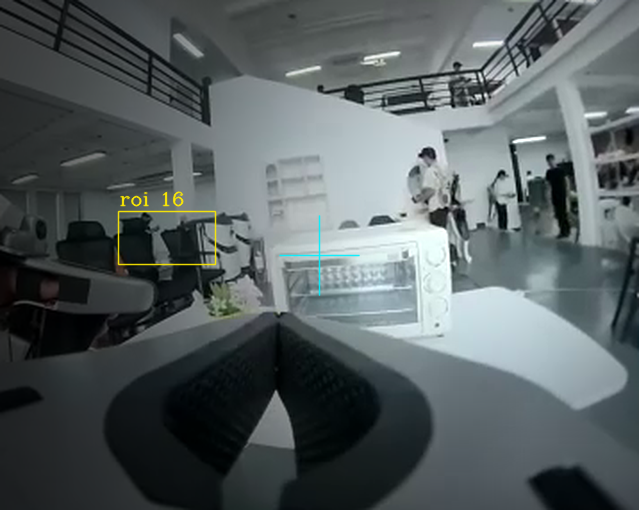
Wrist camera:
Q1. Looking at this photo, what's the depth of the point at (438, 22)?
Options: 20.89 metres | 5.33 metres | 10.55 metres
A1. 5.33 metres

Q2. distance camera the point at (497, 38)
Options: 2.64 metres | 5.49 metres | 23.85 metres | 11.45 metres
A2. 5.49 metres

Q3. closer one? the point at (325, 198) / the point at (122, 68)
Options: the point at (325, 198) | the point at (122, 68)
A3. the point at (122, 68)

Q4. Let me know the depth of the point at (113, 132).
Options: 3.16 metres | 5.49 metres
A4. 3.16 metres

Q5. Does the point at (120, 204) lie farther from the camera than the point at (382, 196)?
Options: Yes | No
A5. Yes

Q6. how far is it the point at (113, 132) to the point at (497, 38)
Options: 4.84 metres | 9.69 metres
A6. 9.69 metres

